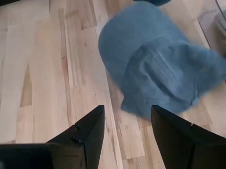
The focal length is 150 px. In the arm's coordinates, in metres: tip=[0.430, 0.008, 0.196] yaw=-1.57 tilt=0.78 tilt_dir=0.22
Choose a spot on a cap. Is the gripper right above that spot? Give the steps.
Cap: pixel (164, 70)
Going straight down, the gripper lands at: (143, 134)
Offset right in the picture ≈ 0.047 m
Offset up in the picture ≈ 0.103 m
Picture right, in the arm's axes = (cos(yaw), sin(yaw)) = (cos(-1.57), sin(-1.57)) = (0.001, -1.000)
Picture up, in the arm's axes = (-sin(yaw), cos(yaw)) = (1.000, 0.001)
Move = offset right × picture right + offset up × picture up = 0.047 × (0.001, -1.000) + 0.103 × (1.000, 0.001) = (0.103, -0.047) m
Target = tip + move = (0.430, 0.008) + (0.103, -0.047) = (0.533, -0.039) m
Length of the move = √(0.103² + (-0.047)²) = 0.113 m
Lined up (within 0.02 m)? 0.113 ≥ 0.02, so no
